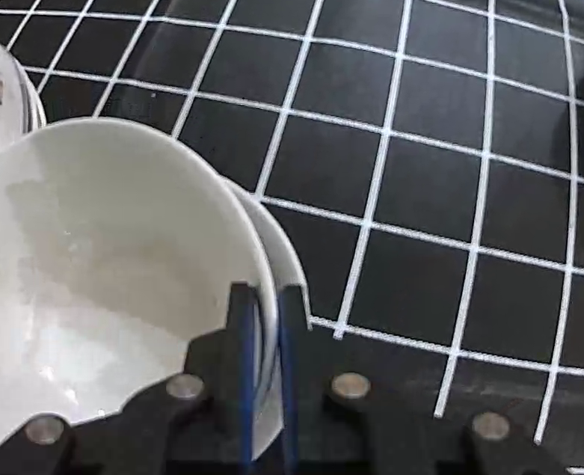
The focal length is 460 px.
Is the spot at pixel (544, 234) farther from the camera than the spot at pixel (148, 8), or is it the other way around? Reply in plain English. Of the spot at pixel (544, 234) and the spot at pixel (148, 8), the one sitting further away is the spot at pixel (148, 8).
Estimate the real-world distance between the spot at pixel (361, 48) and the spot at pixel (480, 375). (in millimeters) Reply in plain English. distance from the spot at pixel (361, 48) to the spot at pixel (480, 375) is roughly 171 mm
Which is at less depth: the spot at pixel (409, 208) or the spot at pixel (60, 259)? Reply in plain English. Weighing the spot at pixel (409, 208) against the spot at pixel (60, 259) for camera distance, the nearer is the spot at pixel (60, 259).
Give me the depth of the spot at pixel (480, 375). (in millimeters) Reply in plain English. The camera is separated from the spot at pixel (480, 375) by 180 mm.
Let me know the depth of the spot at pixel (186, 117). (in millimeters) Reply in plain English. In camera coordinates, the spot at pixel (186, 117) has a depth of 222 mm.
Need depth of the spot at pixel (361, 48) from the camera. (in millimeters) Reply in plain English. In camera coordinates, the spot at pixel (361, 48) has a depth of 225 mm.
